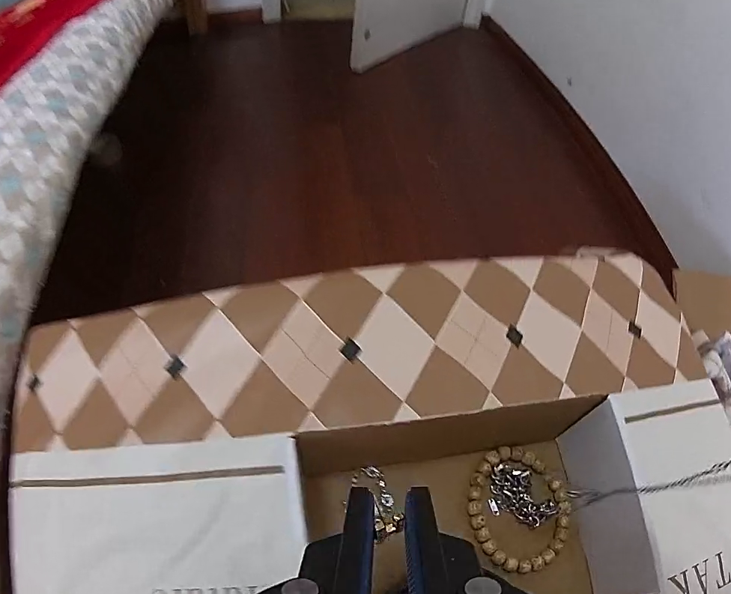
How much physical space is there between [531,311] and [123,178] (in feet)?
3.608

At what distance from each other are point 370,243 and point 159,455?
758 mm

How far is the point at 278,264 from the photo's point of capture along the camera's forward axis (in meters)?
0.924

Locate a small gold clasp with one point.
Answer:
[382, 526]

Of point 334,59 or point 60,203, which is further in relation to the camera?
point 334,59

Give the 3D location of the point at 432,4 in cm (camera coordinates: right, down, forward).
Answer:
(23.9, -116.2, 152.5)

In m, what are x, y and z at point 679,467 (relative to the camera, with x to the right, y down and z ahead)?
(0.242, 0.120, 0.275)

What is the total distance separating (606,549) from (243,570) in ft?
0.709

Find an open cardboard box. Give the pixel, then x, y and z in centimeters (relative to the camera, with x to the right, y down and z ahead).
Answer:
(622, 508), at (14.3, 11.2, 20.7)

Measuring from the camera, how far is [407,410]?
11.33 inches

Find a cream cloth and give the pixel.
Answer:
(142,545)

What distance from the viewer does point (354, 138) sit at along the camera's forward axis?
1.194 meters

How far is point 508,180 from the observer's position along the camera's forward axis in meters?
1.152

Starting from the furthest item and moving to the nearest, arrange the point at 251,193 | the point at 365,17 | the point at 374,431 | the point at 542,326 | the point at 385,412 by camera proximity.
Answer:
the point at 365,17
the point at 251,193
the point at 542,326
the point at 385,412
the point at 374,431

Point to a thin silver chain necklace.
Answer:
(674,487)

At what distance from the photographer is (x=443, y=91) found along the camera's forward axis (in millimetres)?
1398

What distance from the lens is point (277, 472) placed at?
0.849 ft

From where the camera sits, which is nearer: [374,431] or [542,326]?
[374,431]

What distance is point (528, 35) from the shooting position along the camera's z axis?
149.8cm

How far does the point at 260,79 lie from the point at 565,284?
52.77 inches

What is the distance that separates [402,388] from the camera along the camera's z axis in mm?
297

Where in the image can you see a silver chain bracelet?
[520, 496]
